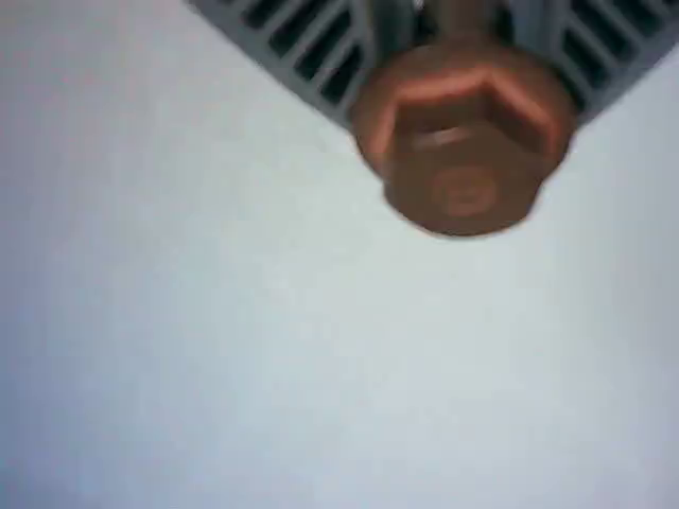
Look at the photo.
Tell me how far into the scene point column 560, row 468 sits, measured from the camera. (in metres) Around 0.248 m.
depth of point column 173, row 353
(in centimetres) Around 23.3 cm.
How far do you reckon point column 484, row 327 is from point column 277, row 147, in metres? Around 0.121 m.
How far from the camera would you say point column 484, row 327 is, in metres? Around 0.218 m.
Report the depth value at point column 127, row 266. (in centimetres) Around 21.4 cm.
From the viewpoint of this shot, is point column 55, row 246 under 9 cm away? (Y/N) N.
